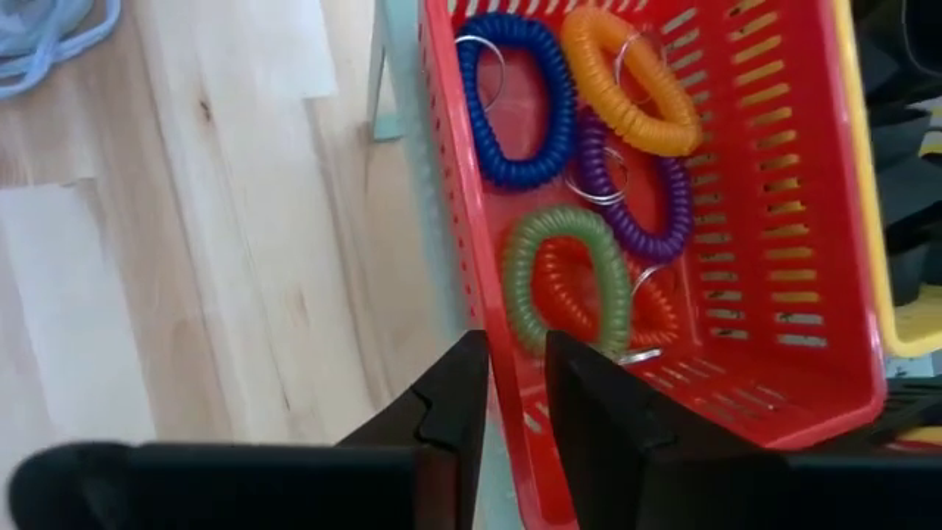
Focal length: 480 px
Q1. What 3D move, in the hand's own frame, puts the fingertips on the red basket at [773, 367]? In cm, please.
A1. It's 8.9 cm right, 3.0 cm down and 3.9 cm forward.

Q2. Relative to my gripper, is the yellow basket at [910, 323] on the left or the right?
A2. Pretty sure it's right.

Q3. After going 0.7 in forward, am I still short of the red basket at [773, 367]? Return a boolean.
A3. True

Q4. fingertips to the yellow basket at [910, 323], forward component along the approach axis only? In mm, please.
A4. About 35 mm, forward only.

